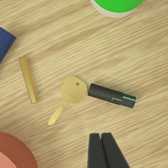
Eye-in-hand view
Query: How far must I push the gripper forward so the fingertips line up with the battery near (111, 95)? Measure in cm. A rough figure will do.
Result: 11 cm
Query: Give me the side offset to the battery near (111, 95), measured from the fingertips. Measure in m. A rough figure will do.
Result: Right by 0.03 m
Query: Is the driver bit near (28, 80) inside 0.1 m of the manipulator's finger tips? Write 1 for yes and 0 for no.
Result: 0
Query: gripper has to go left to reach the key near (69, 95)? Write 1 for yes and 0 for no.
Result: 1
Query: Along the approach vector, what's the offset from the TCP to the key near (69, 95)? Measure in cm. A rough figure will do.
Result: 12 cm
